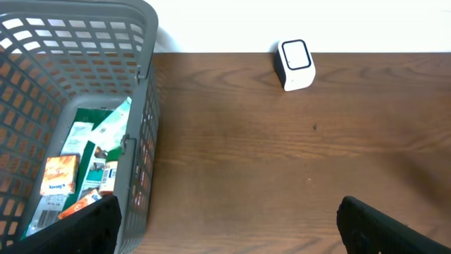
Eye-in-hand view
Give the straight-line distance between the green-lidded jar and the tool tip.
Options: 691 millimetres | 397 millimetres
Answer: 397 millimetres
